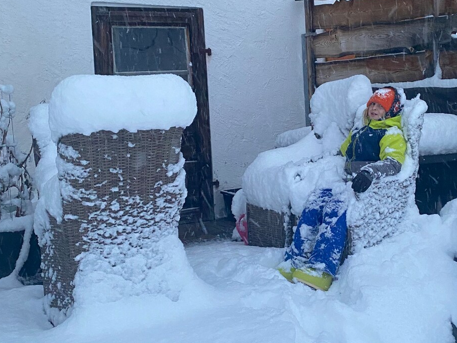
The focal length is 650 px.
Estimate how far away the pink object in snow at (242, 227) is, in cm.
464.1
